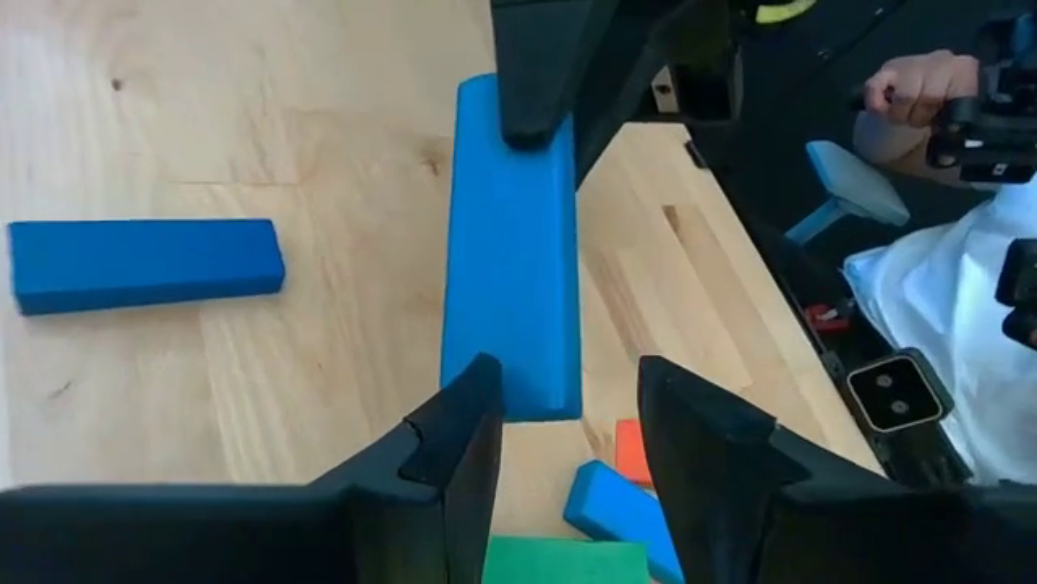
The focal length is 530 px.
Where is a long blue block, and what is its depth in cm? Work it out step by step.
Position in the image: (512, 291)
Edges: (448, 248), (576, 248)
Size in pixels = 576 - 448 = 128 px
Real size: about 2.9 cm
Depth = focal length * real size / size in pixels = 530 * 2.9 / 128 = 12.0 cm
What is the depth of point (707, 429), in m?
0.074
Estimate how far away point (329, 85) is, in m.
0.256
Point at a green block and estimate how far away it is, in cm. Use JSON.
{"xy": [530, 560], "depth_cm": 18.3}
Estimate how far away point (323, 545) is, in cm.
3.7
